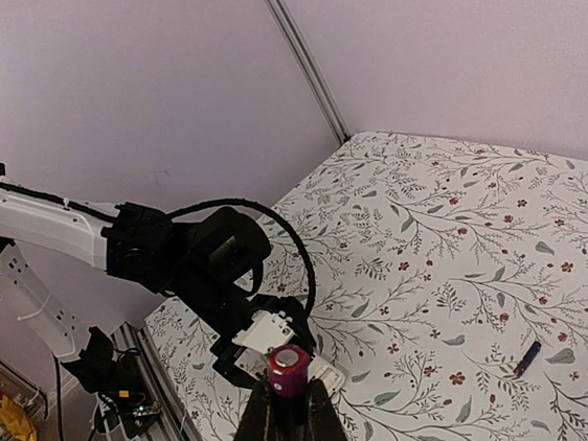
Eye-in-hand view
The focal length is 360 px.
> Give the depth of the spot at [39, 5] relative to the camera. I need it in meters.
0.476 m
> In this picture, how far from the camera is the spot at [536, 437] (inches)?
9.7 in
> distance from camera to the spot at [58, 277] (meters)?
0.625 m
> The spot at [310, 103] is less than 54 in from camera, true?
Yes
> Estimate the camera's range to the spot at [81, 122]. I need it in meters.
0.593 m
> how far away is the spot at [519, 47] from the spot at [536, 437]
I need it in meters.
0.536 m
